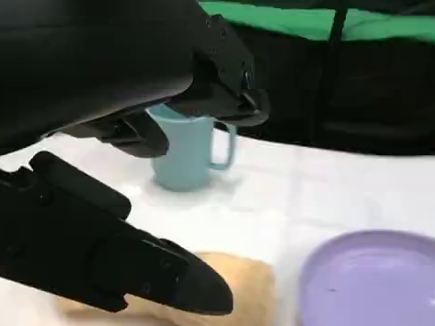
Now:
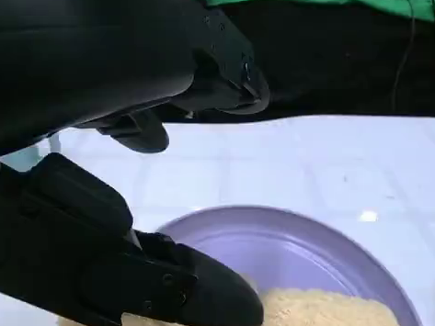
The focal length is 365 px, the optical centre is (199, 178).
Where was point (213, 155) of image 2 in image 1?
[355, 183]
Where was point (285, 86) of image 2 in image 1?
[406, 123]
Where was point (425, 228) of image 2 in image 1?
out of view
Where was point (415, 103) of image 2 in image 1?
out of view
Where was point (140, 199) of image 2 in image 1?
[294, 212]
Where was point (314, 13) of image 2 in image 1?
out of view
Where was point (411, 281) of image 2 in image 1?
out of view
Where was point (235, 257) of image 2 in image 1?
[391, 276]
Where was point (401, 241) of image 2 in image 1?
out of view
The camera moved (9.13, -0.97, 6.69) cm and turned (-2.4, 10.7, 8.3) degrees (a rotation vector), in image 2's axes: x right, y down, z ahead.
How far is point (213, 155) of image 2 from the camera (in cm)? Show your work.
In image 1: (355, 183)
Lens distortion: small
Without the rotation = (355, 183) rotated by (2.4, -10.7, -8.3) degrees = (278, 151)
Parallax in x = 278 - 213 = 65 px
Pixels from centre = 278 - 199 = 79 px
Depth = (focal length * move right - pixels from centre * move ahead) / parallax = (365 * 9.13 - 79 * 6.69) / 65 = (3332.45 - 528.51) / 65 = 2803.94 / 65 = 43.1 cm
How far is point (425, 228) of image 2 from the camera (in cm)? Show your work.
In image 1: out of view, so can't triangulate
Depth by eye ~ 31.7 cm
